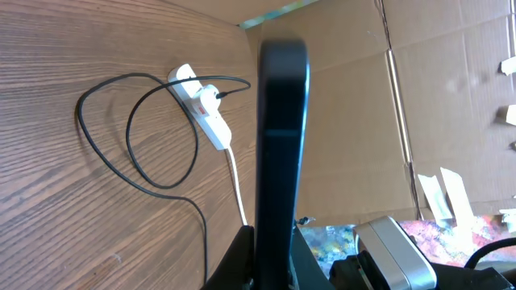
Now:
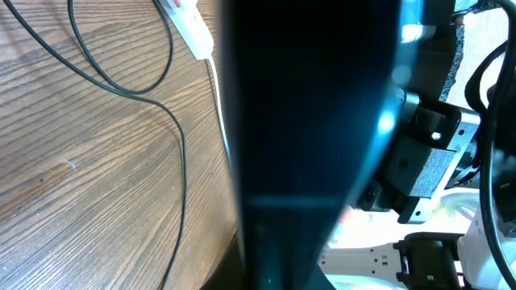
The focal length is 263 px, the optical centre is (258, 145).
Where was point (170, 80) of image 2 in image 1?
[195, 171]
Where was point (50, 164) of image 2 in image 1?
[102, 258]
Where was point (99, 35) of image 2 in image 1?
[144, 146]
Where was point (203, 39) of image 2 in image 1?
[222, 132]
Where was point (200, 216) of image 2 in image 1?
out of view
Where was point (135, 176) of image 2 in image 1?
[166, 263]
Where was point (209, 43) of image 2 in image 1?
[227, 136]
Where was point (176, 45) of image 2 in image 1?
[200, 141]
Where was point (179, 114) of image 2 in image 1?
[203, 201]
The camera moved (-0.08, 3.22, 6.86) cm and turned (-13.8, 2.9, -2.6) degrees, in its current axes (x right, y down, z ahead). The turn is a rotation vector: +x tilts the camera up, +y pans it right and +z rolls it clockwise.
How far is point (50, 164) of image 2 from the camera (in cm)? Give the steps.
Same point in image 1: (102, 258)
Lens distortion: small
Without the rotation = (102, 258) rotated by (13.8, -2.9, 2.6) degrees = (91, 184)
Disparity in x = 91 - 50 = 41 px
Pixels from centre = 91 - 258 = -167 px
Depth = (focal length * move right - pixels from centre * move ahead) / disparity = (263 * (-0.08) - (-167) * 6.86) / 41 = (-21.04 - (-1145.62)) / 41 = 1124.58 / 41 = 27.4 cm
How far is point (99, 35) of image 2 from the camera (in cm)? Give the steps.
Same point in image 1: (144, 146)
Lens distortion: small
Without the rotation = (144, 146) rotated by (13.8, -2.9, 2.6) degrees = (125, 75)
Disparity in y = 75 - 35 = 40 px
Pixels from centre = 75 - 145 = -70 px
Depth = (focal length * move down - pixels from centre * move ahead) / disparity = (263 * 3.22 - (-70) * 6.86) / 40 = (846.86 - (-480.2)) / 40 = 1327.06 / 40 = 33.2 cm
